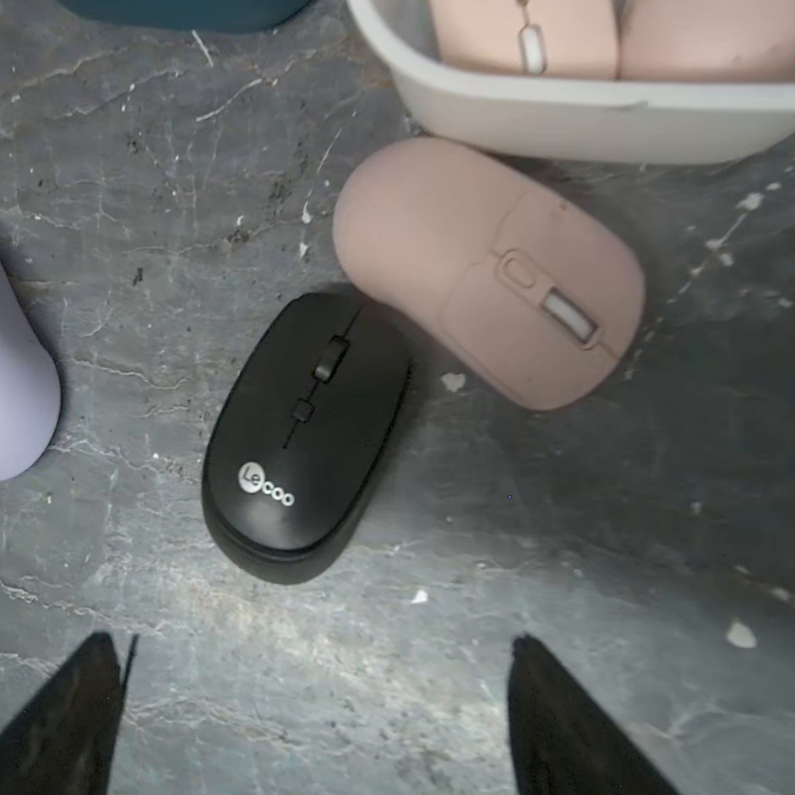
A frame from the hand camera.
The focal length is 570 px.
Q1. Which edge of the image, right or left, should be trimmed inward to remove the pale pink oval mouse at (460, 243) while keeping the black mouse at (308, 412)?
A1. Right.

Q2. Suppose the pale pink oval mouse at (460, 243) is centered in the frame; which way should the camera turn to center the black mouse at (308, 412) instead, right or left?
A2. Left.

